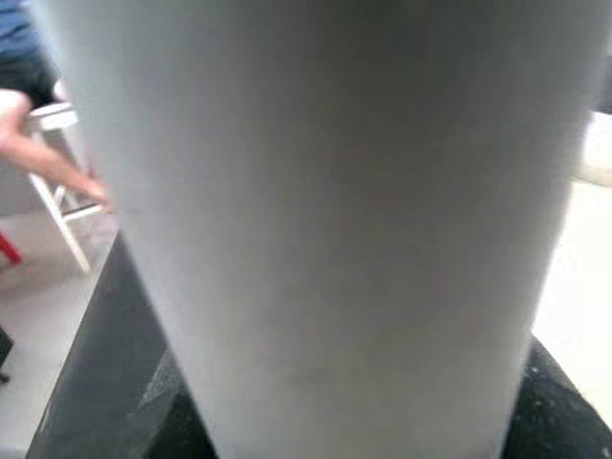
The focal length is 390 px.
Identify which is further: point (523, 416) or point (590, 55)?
point (523, 416)

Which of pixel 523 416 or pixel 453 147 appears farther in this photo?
pixel 523 416

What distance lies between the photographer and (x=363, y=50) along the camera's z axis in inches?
1.44

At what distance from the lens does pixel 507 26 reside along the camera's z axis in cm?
3.7

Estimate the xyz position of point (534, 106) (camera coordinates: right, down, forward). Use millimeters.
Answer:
(24, -13, 41)

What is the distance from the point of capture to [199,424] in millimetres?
64

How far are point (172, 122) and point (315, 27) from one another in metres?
0.018

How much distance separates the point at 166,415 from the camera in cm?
6.1

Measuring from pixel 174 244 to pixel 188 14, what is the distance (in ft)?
0.088

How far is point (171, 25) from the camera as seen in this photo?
3.7cm

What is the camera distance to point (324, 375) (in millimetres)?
54

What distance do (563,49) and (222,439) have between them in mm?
73

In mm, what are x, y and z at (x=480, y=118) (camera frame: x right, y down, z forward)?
(18, -11, 40)

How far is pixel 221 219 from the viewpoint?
45mm

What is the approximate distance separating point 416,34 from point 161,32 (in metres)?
0.024

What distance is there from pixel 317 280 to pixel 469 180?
21mm

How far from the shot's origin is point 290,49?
37mm

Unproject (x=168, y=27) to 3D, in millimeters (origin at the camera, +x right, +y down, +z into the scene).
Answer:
(-13, -19, 37)

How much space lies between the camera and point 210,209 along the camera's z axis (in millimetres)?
45
